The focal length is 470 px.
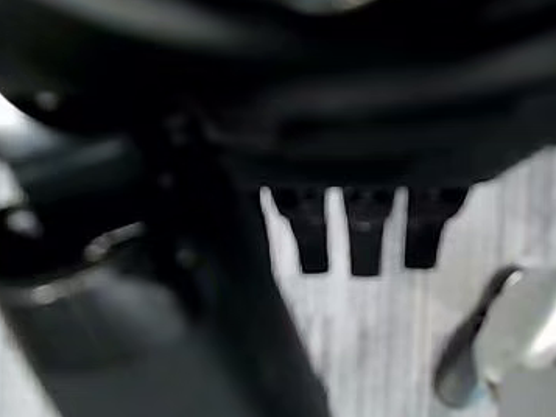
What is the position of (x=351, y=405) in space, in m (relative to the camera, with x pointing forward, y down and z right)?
(0.575, 0.255, 0.093)

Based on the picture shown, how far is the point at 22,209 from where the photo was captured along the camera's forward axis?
6.8cm

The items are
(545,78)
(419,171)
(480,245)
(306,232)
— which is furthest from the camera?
(480,245)

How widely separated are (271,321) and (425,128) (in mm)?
34

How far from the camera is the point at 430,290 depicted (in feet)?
1.879

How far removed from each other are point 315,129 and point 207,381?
36 mm

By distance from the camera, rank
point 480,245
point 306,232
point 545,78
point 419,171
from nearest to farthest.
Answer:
point 545,78, point 419,171, point 306,232, point 480,245

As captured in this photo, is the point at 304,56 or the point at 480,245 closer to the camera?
the point at 304,56

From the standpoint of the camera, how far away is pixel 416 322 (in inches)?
22.43

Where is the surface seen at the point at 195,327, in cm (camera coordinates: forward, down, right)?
(6.0, 1.5, -1.0)

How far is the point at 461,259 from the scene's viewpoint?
0.570 meters

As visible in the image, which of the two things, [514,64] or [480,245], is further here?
[480,245]

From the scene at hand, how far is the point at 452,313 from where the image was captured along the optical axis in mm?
561

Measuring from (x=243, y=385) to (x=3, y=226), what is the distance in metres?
0.037

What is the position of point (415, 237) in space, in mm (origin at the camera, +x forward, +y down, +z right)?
(136, 8, 41)

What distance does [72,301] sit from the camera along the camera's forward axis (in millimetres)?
57

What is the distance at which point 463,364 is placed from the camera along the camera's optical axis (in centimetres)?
53.3

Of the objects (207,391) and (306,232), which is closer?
(207,391)

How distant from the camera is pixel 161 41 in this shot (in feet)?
0.181

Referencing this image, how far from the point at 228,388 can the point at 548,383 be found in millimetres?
182

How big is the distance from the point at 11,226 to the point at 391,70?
5.2 cm

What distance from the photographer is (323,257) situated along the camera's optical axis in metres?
0.166
